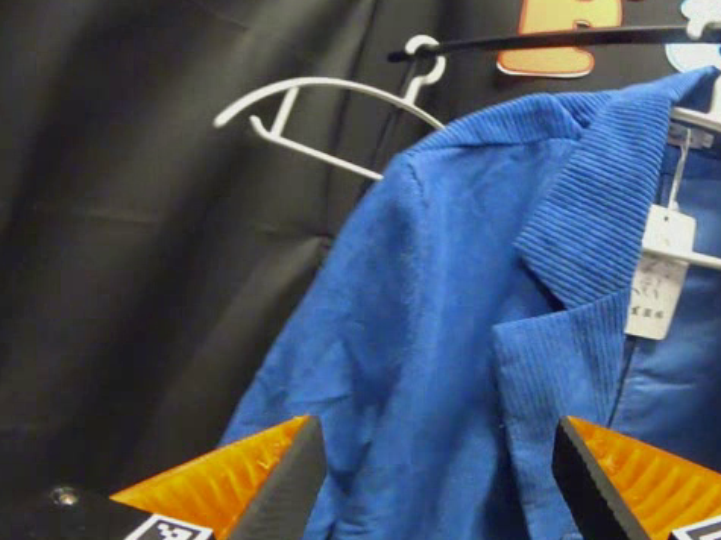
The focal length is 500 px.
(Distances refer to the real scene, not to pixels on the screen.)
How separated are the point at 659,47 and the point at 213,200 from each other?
812 mm

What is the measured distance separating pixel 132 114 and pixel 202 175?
17.0 cm

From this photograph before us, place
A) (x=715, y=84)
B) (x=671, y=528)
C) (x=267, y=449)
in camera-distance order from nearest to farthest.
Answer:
(x=671, y=528)
(x=267, y=449)
(x=715, y=84)

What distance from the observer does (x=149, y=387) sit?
73.9 centimetres

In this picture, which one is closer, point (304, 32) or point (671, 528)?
point (671, 528)

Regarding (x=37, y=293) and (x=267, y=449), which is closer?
(x=267, y=449)

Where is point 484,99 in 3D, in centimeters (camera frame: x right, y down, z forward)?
(21.8, -34.5, 79.6)

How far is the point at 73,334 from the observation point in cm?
59.4

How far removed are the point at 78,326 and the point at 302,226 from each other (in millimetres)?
509

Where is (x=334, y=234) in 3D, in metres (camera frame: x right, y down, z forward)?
(-0.055, -0.084, 1.024)

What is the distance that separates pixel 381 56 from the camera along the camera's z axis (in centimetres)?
92.9

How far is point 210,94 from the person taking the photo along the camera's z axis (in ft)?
2.245

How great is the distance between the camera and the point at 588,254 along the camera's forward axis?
0.795ft

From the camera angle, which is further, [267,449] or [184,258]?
[184,258]

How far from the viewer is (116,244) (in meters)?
0.626

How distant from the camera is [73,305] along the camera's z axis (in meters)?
0.586

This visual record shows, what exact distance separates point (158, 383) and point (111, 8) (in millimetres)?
638

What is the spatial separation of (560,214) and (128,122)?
22.57 inches

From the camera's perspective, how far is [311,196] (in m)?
0.968

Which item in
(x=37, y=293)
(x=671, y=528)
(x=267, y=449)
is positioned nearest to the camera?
(x=671, y=528)

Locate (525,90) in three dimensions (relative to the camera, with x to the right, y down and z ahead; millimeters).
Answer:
(284, -353, 754)

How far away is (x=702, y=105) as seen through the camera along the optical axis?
23.6 centimetres

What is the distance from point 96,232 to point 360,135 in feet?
1.898
